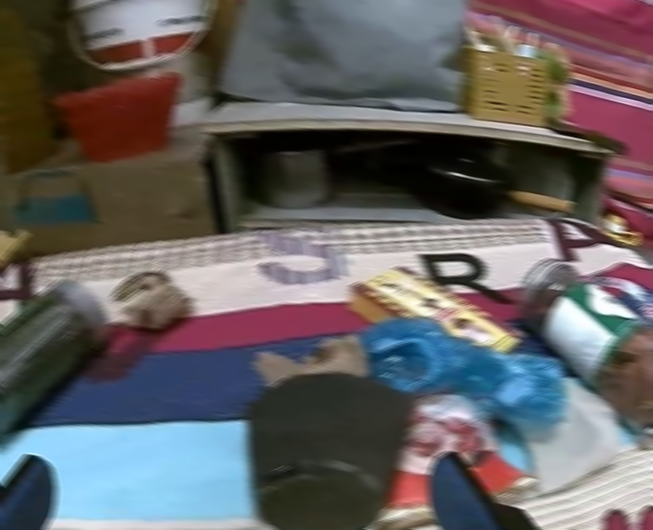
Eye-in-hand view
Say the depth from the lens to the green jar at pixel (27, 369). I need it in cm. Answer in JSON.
{"estimate_cm": 24.2}
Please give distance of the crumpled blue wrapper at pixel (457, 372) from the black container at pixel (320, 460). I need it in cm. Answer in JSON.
{"estimate_cm": 9.9}
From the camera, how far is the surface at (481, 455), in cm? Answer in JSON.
{"estimate_cm": 21.8}
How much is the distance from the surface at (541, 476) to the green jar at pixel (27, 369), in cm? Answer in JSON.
{"estimate_cm": 30.7}
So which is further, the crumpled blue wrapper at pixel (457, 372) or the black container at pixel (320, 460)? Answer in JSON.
{"estimate": "crumpled blue wrapper"}
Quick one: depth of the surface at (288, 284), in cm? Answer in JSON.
{"estimate_cm": 38.1}
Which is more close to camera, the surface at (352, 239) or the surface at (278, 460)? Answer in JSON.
{"estimate": "surface at (278, 460)"}
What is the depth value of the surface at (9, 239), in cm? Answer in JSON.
{"estimate_cm": 64.2}
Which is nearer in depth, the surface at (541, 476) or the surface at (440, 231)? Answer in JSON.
{"estimate": "surface at (541, 476)"}
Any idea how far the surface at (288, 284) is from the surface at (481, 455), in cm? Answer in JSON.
{"estimate_cm": 21.4}
